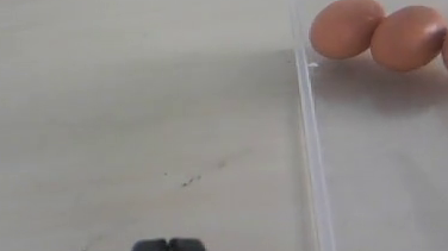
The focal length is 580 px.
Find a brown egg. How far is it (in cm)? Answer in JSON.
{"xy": [344, 25], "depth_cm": 41.3}
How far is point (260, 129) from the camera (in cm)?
39.9
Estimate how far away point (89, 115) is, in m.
0.443
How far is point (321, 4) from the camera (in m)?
0.481
